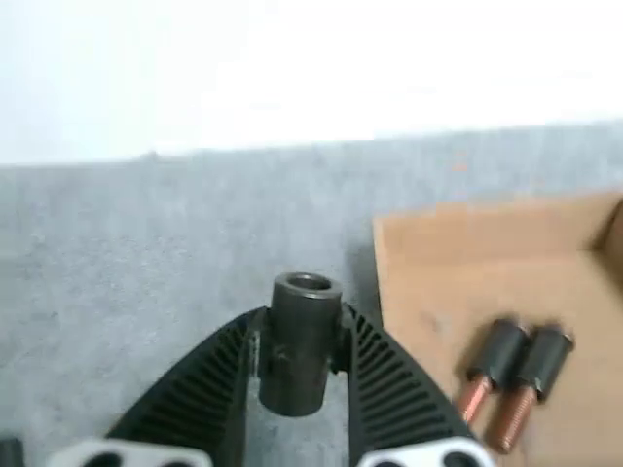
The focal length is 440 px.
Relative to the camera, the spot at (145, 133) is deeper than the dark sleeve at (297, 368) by 14 in.
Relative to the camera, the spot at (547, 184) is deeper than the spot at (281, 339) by 9 in.
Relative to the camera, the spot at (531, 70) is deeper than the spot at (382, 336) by 11 in.
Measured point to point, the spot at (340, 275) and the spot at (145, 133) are 12 in apart.
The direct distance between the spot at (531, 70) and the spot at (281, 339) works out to 15 in.
